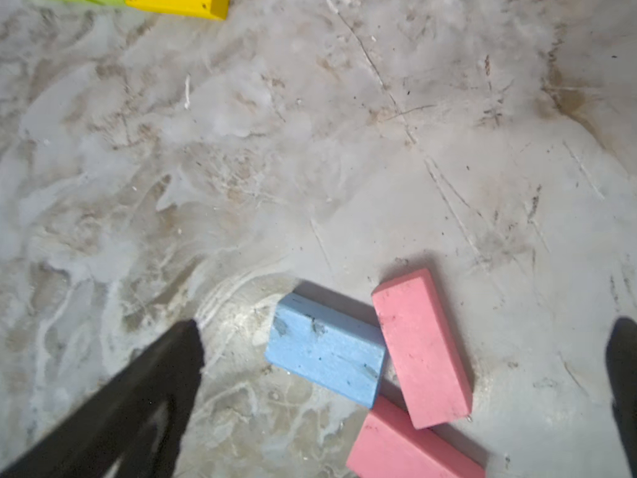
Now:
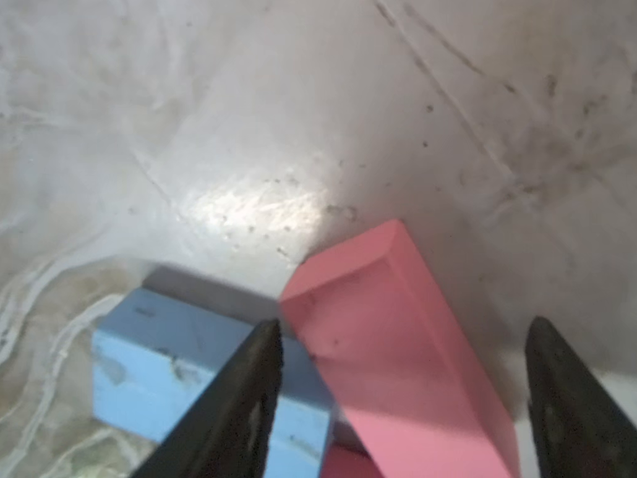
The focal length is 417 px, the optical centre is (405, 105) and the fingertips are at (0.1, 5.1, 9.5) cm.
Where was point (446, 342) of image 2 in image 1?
[445, 332]
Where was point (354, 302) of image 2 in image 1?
[404, 305]
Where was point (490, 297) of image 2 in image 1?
[465, 314]
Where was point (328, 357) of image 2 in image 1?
[389, 332]
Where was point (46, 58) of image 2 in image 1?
[284, 172]
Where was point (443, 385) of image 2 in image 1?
[439, 346]
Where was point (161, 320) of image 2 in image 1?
[306, 305]
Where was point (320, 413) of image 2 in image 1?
[380, 356]
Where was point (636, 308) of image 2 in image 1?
[531, 327]
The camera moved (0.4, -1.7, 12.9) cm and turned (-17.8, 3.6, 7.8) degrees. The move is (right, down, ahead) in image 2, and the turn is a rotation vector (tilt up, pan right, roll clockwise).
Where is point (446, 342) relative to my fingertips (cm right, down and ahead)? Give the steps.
In image 1: (445, 332)
Lens distortion: small, but non-square pixels can throw off triangulation
Estimated depth ≈ 8.8 cm
Right of the camera ≈ 0.9 cm
Down from the camera ≈ 4.7 cm
From the fingertips = (right, down, depth) − fingertips = (0.9, 4.7, 8.8) − (0.1, 5.1, 9.5) = (0.8, -0.4, -0.7) cm
Is that point where the fingertips would close? yes
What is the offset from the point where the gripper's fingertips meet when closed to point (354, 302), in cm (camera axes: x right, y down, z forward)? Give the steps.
In image 1: (404, 305)
Lens distortion: small, but non-square pixels can throw off triangulation
Estimated depth ≈ 8.4 cm
Right of the camera ≈ -1.0 cm
Down from the camera ≈ 3.7 cm
From the fingertips = (right, down, depth) − fingertips = (-1.0, 3.7, 8.4) − (0.1, 5.1, 9.5) = (-1.1, -1.4, -1.1) cm
Is that point where the fingertips would close? maybe
